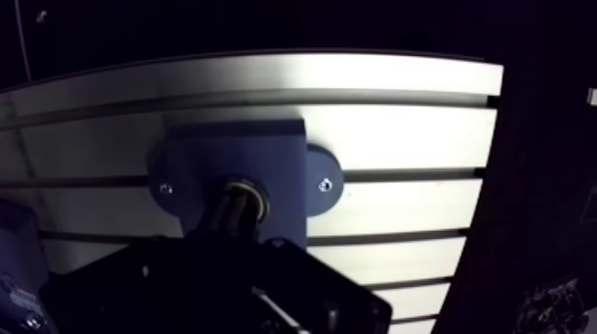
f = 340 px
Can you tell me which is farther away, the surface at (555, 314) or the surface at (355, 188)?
The surface at (555, 314).
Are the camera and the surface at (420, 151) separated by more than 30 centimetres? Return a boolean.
False
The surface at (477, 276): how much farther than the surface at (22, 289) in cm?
Approximately 114.1 centimetres.
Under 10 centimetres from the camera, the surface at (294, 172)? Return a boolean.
False
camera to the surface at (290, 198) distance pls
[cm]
Approximately 18.3 centimetres.
